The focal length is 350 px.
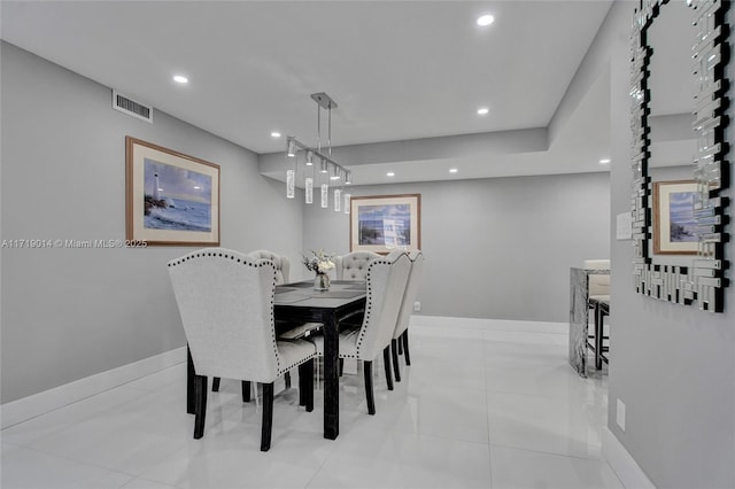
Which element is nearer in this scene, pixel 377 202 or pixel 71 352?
pixel 71 352

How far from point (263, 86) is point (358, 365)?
262 centimetres

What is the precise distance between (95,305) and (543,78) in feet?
12.8

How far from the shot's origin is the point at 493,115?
3387 mm

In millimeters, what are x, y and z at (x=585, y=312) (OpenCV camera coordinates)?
(1974, 620, 3193)

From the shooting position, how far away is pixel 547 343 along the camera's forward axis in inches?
169

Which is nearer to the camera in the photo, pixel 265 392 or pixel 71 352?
pixel 265 392

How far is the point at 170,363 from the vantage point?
343 centimetres

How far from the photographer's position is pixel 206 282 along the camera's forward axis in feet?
6.29

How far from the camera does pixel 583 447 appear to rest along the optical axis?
2.02 metres

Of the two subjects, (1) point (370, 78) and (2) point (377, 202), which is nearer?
(1) point (370, 78)

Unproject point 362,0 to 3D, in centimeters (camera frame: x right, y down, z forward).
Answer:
(-3, -129, 186)

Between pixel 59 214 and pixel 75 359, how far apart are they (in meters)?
1.09

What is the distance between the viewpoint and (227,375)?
2.05 metres

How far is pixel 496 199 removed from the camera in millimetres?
4996

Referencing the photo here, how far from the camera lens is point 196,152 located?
3760 mm

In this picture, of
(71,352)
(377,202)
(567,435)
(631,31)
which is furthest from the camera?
(377,202)

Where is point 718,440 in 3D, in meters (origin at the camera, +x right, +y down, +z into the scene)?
(1.06, 0.59, 1.07)

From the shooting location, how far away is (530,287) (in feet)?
15.9

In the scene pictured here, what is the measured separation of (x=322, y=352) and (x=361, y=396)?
0.59 metres

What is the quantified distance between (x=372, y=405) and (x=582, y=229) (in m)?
3.85

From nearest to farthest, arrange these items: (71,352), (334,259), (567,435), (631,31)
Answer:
(631,31) → (567,435) → (71,352) → (334,259)

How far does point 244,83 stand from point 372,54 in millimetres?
1078
